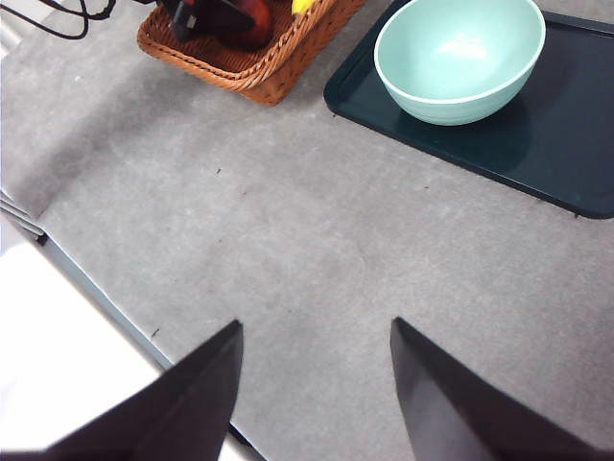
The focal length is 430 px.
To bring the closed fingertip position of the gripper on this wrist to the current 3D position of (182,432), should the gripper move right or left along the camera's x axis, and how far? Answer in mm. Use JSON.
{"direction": "left", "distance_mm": 26}

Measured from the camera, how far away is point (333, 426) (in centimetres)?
28.4

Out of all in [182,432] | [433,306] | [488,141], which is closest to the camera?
[182,432]

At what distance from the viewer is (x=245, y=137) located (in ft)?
1.399

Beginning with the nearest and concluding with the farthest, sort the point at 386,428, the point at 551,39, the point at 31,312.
the point at 386,428 → the point at 551,39 → the point at 31,312

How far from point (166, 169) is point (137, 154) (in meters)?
0.049

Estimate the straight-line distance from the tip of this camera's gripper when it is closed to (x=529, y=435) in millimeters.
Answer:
64

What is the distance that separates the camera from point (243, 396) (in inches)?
12.26

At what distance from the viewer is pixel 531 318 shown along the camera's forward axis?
0.276 meters

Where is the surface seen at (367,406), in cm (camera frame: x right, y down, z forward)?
(3.5, 11.6, 28.2)

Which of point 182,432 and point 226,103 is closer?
point 182,432

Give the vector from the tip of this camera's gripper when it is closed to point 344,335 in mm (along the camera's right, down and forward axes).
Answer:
(20, 46, 184)

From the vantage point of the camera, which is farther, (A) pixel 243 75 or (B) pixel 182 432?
(A) pixel 243 75

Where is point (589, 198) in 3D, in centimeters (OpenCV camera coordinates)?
(18.5, -2.1, 29.2)

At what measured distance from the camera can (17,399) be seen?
1.225 ft

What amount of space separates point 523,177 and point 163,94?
0.390 metres

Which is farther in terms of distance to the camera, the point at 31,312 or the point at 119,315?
the point at 31,312

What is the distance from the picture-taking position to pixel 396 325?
117mm

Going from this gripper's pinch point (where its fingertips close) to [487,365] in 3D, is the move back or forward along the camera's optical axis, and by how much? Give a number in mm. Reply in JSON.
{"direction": "forward", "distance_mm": 149}

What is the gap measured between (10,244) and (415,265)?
43.0 cm

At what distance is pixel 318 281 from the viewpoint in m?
0.331

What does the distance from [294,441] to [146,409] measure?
0.237m

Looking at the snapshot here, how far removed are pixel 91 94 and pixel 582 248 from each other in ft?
1.815

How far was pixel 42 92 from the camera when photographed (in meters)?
0.582

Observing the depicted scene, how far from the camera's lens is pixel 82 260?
0.420 meters

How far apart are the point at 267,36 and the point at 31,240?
33.0 cm

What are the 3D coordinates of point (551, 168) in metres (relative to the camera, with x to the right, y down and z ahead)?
(0.169, -0.043, 0.312)
